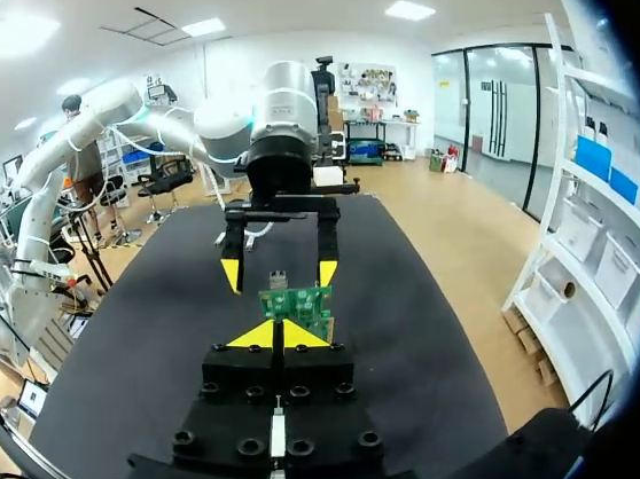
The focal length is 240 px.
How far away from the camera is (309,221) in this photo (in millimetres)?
625

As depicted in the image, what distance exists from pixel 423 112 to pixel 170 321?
492.7 centimetres

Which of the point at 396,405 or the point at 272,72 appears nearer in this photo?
the point at 396,405

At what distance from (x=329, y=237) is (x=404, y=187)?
115.20 inches

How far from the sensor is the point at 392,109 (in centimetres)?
380.7

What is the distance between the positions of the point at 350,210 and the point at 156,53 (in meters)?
4.88

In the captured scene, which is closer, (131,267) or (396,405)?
(396,405)

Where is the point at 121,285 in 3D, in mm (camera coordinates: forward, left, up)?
(401, 440, -109)

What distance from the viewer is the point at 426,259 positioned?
1.69 meters

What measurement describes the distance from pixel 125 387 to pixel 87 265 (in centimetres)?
248.9

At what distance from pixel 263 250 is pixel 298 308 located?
328mm

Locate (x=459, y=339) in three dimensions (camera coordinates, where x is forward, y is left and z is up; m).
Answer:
(0.303, -0.217, -0.151)

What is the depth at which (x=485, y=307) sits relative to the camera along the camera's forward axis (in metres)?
1.23

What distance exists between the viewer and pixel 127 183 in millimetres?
3633

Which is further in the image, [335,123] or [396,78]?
[396,78]

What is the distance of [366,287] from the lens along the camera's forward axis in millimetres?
420

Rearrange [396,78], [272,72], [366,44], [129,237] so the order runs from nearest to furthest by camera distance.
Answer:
1. [272,72]
2. [129,237]
3. [366,44]
4. [396,78]

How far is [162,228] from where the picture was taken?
622 mm

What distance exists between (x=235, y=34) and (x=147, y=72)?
183.1 centimetres

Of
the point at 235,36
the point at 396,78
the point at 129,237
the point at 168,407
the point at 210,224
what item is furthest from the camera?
the point at 396,78

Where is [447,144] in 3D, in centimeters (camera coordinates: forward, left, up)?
(389.9, -248.6, 175.1)

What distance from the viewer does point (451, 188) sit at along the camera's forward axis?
2.91 m

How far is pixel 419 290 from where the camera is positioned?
1.318ft
